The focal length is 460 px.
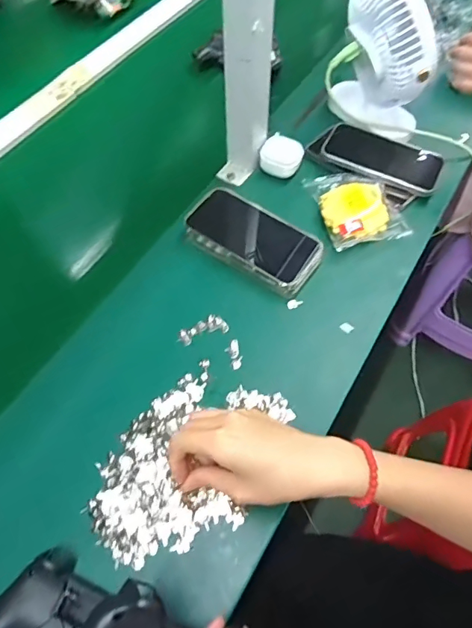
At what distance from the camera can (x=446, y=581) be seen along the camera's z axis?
449 millimetres

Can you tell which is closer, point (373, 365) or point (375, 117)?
point (375, 117)

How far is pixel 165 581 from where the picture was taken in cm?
39.6

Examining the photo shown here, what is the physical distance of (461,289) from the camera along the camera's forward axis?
1481 mm

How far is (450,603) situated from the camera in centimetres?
43.8

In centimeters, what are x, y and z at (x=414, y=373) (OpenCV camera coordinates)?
(52.1, 17.3, 134.8)

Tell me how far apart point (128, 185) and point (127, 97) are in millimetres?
156

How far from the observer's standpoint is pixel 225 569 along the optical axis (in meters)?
0.41

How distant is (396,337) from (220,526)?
1048 millimetres

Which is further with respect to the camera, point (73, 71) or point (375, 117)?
point (73, 71)

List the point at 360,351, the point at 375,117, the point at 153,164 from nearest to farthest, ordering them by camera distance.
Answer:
the point at 360,351
the point at 375,117
the point at 153,164

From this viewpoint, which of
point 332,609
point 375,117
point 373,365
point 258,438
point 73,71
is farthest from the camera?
point 373,365

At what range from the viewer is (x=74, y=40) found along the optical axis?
1168 mm

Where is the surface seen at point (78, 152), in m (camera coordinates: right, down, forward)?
(-0.276, -0.284, 0.813)

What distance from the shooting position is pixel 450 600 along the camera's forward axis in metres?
0.44

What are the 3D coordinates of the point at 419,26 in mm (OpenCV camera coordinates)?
(215, -338, 543)

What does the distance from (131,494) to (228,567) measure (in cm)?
10.8

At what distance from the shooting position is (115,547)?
0.41 metres

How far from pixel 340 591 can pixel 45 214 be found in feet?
2.28

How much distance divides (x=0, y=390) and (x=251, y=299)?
14.66 inches

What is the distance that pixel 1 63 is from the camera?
1.08m

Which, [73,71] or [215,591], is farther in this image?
[73,71]

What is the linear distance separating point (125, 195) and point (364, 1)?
0.52 m
